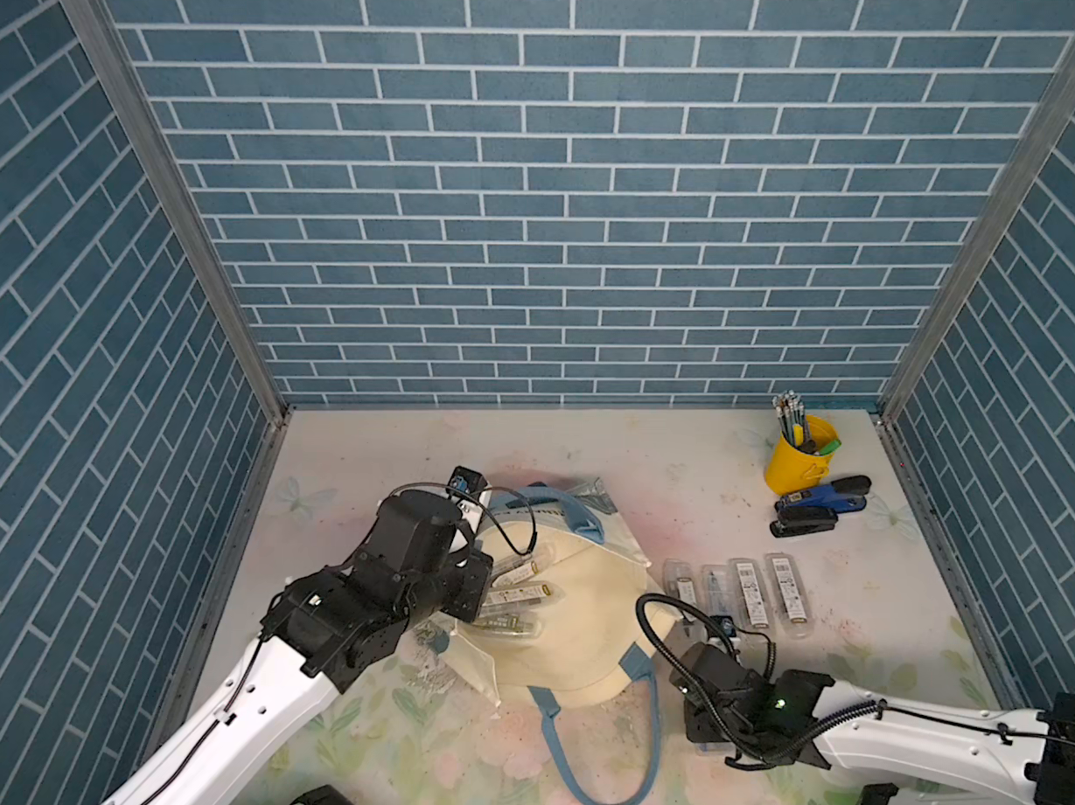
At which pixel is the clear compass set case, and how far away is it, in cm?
(679, 577), 99.3 cm
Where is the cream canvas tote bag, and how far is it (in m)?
(607, 629), 0.923 m
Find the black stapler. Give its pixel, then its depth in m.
(792, 519), 1.035 m
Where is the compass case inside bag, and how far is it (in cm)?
(499, 597), 93.3 cm
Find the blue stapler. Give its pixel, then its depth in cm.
(850, 491), 107.6 cm
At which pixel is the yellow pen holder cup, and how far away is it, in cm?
(791, 470), 104.6 cm
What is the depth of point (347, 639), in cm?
47.3
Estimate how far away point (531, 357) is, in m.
1.198
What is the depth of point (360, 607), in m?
0.491
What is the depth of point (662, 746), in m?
0.842
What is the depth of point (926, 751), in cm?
51.3
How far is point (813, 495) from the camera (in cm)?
107.4
